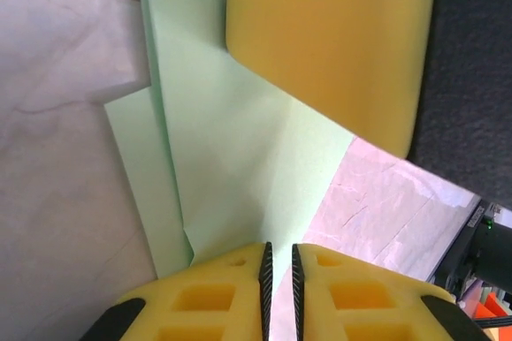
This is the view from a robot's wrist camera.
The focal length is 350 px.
The green paper at 142,148 — how much sideways and how much up or down to line up? Use centimetres.
Answer: Left by 2.5 cm; up by 4.2 cm.
